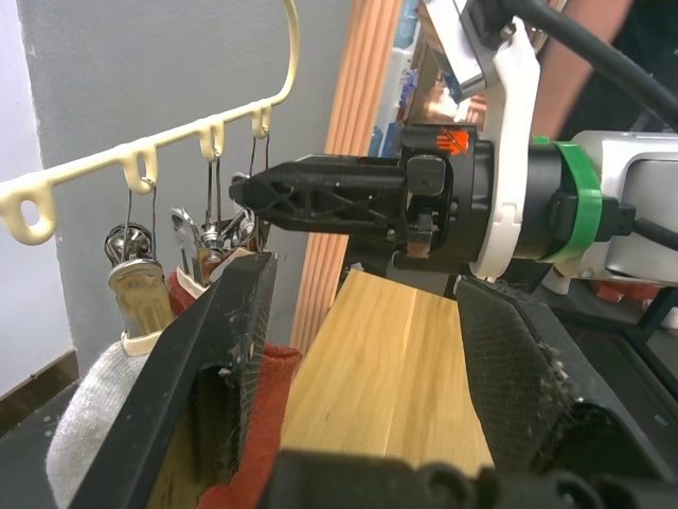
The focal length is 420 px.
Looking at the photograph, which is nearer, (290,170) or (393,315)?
(290,170)

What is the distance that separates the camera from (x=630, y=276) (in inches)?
6.18

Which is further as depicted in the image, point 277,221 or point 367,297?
point 367,297

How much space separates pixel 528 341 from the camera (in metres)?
0.07

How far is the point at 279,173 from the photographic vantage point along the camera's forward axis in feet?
0.50

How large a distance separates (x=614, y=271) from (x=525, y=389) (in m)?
0.12

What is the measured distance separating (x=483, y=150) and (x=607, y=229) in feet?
0.17

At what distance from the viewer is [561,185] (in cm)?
14.2

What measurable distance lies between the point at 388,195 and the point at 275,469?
0.11 m

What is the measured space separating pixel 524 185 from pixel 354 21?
1.305ft

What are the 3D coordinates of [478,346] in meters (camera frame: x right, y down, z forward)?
(0.030, 0.020, 0.090)

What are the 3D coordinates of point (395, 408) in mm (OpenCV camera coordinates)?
(55, 152, 405)

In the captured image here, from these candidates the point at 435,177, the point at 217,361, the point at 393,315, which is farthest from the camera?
the point at 393,315

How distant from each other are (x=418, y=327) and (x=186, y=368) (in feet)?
1.54

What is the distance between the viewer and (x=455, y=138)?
0.14m

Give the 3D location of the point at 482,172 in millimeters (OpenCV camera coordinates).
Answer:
(49, -28, 142)

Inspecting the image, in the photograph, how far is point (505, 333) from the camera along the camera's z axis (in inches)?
3.07

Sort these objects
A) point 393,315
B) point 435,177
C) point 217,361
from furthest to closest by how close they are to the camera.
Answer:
1. point 393,315
2. point 435,177
3. point 217,361

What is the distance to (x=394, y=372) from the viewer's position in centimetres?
44.3

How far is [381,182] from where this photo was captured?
0.14 meters

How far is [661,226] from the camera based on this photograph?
140 millimetres

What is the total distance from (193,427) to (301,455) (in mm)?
22

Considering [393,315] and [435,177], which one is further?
[393,315]
